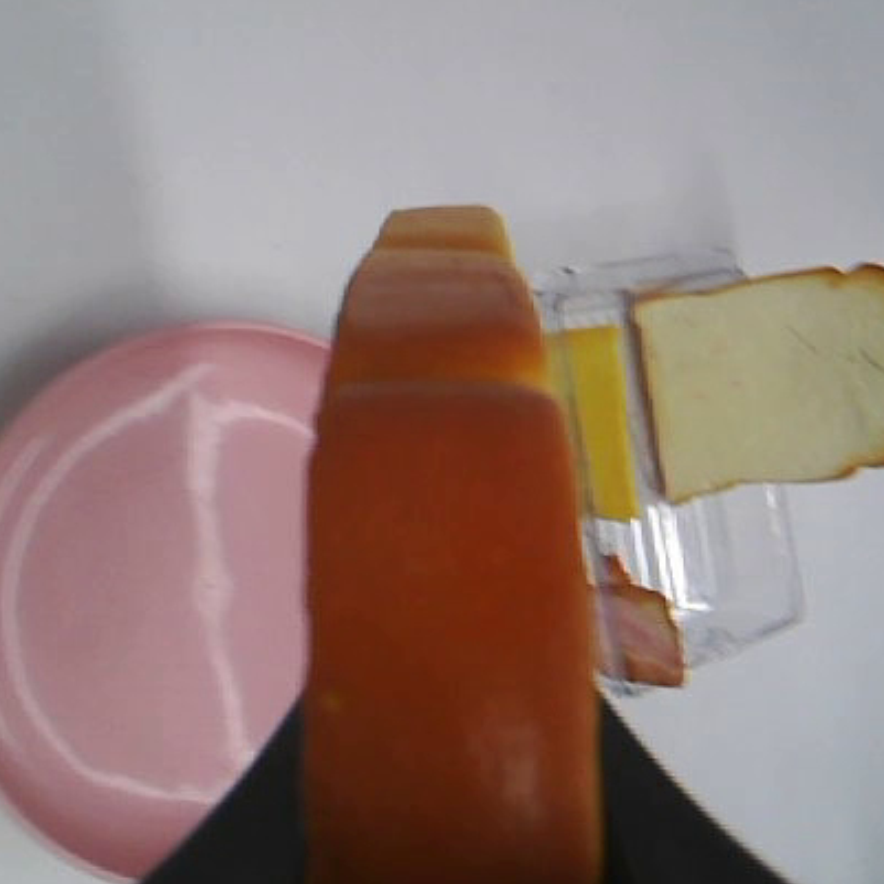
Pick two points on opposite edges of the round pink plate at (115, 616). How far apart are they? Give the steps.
Physical size ≈ 18.3 cm
Edge pixels: (102, 872), (139, 336)
Size in the image = √((139 − 102)² + (872 − 336)²) = 537 px
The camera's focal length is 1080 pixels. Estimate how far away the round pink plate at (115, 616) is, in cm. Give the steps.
Distance from the camera = focal length × physical size ÷ size in the image = 1080 × 18.3 ÷ 537 = 36.8 cm
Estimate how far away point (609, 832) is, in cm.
8.2
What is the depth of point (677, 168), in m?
0.602
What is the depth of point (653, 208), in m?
0.588
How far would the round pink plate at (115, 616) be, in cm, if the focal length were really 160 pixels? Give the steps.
Distance from the camera = focal length × physical size ÷ size in the image = 160 × 18.3 ÷ 537 = 5.5 cm
